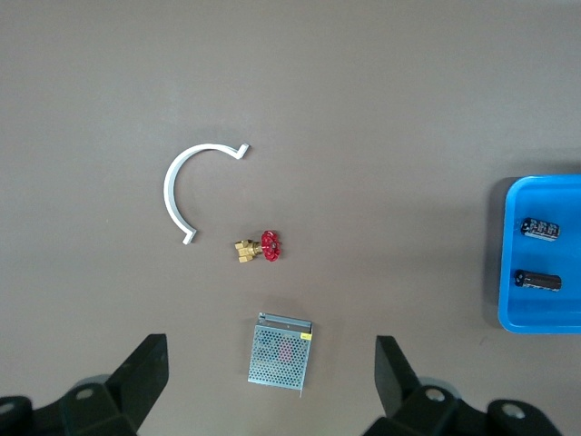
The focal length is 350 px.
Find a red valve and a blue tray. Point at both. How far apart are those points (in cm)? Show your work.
Red valve: pixel (270, 245), depth: about 58.1 cm
Blue tray: pixel (549, 199), depth: about 57.8 cm
Difference across the image: about 46.8 cm
Depth difference = 58.1 - 57.8 = 0.3 cm
Total distance = sqrt(difference across the image^2 + depth difference^2) = sqrt(46.8^2 + 0.3^2) = 46.8 cm
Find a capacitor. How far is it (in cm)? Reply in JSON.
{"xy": [525, 279], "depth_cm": 57.6}
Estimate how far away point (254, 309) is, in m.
0.64
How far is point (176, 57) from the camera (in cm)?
58.1
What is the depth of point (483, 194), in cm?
58.7
